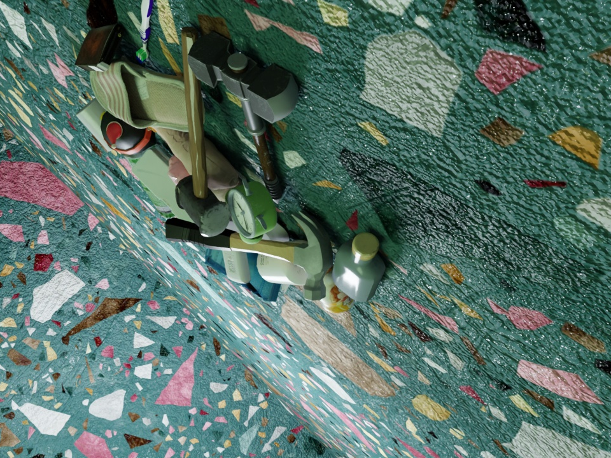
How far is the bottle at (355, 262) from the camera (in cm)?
84.5
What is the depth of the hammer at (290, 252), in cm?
97.4
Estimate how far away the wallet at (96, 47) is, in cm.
92.3
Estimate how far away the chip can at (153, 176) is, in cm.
127.1
